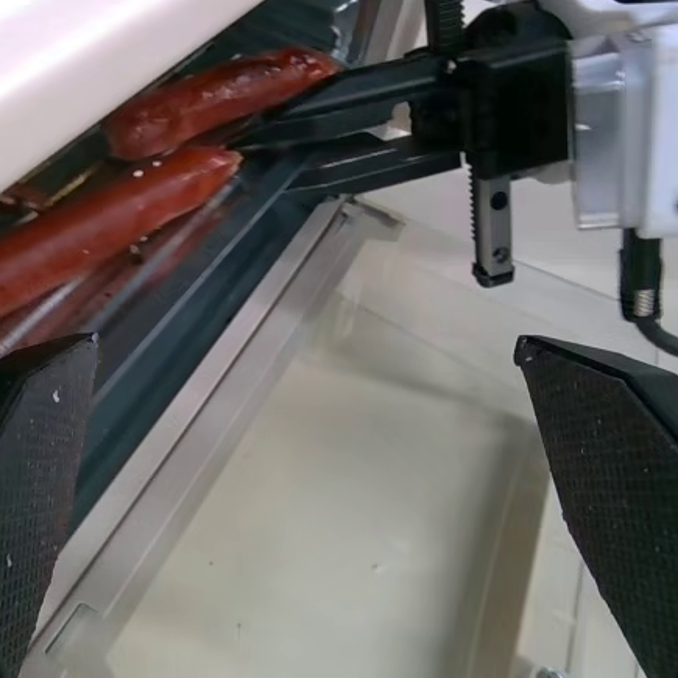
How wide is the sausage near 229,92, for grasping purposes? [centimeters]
It's about 1.8cm across.
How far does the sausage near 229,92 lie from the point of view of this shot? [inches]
It's roughly 7.4in from the lens.
